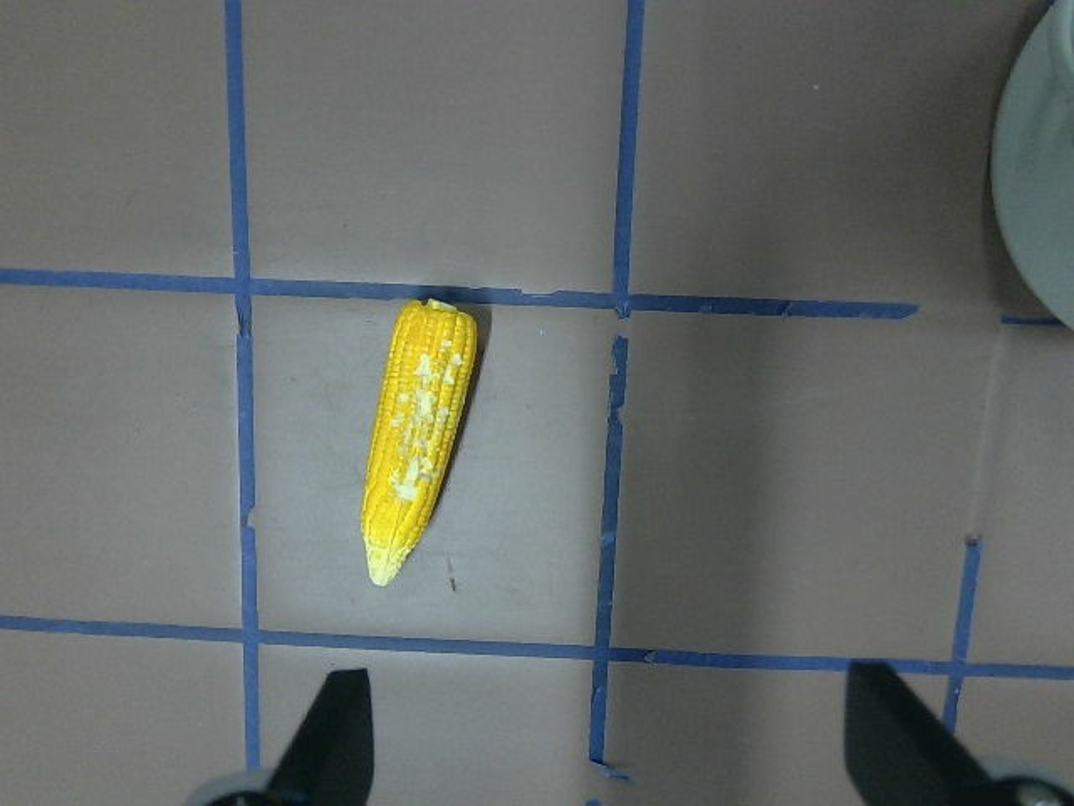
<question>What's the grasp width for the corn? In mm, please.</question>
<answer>48mm</answer>
